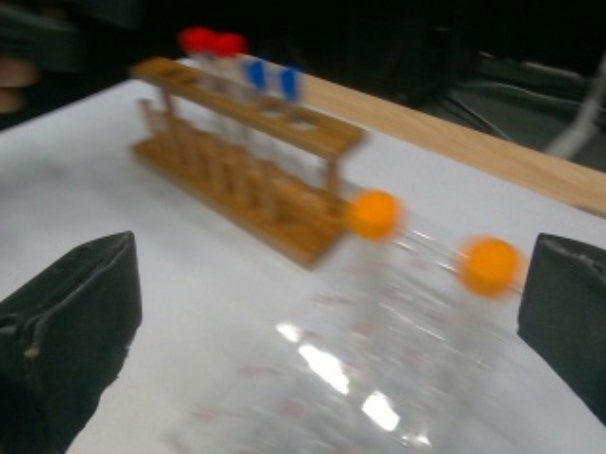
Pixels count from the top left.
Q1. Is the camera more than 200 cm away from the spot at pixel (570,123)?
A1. nope

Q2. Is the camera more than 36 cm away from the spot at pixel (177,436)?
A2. nope

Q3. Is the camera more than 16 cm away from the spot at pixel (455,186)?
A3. yep

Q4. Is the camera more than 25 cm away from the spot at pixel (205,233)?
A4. yep

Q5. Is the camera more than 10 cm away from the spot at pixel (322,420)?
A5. yep

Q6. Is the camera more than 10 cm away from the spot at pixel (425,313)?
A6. yep

